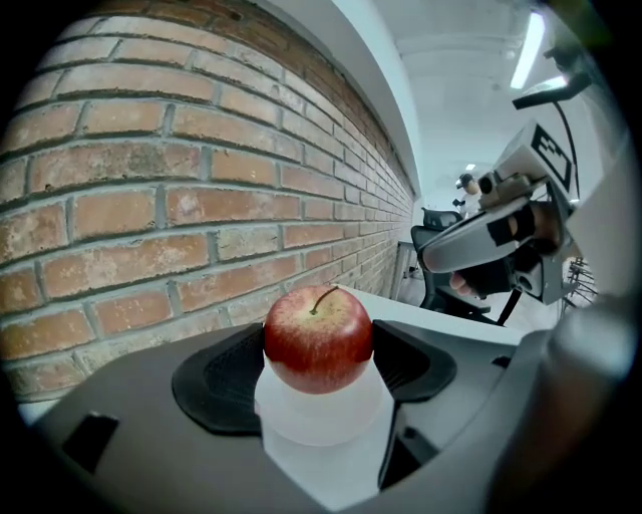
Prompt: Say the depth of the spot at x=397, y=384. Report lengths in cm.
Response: 5.8

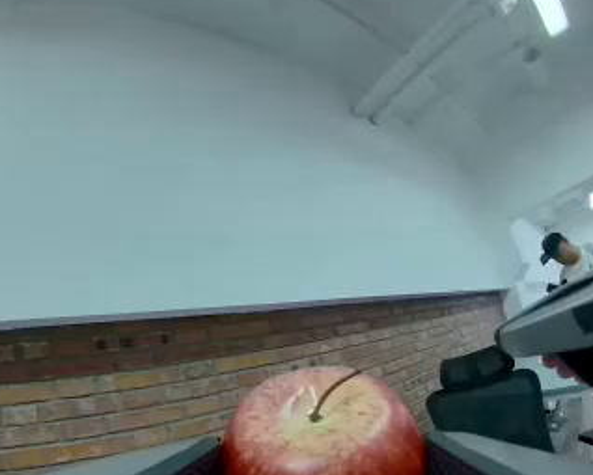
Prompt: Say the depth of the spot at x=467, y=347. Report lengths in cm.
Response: 167.5

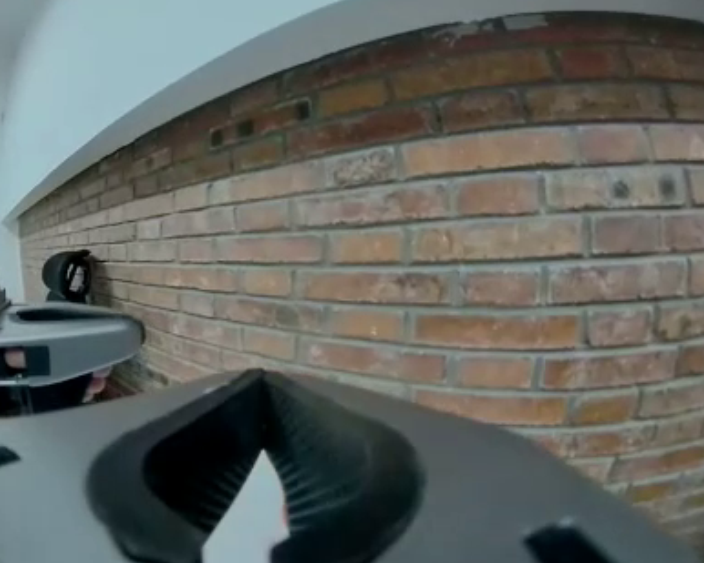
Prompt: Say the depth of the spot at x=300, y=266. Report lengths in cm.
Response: 43.9

